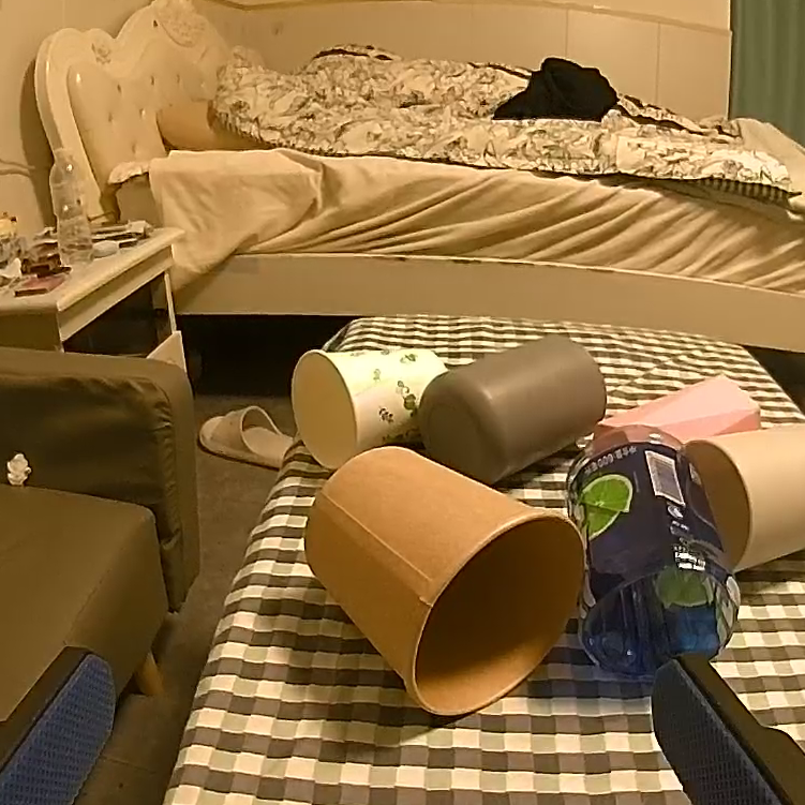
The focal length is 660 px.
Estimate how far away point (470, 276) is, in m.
1.305
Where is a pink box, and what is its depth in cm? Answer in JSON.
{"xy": [683, 410], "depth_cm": 34.5}
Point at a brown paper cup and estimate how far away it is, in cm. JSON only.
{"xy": [436, 581], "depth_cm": 20.8}
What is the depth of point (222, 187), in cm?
130.9
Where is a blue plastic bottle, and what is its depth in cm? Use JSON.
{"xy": [652, 549], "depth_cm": 23.7}
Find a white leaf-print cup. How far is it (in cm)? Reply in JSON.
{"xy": [361, 404], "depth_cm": 36.2}
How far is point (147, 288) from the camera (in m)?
1.300
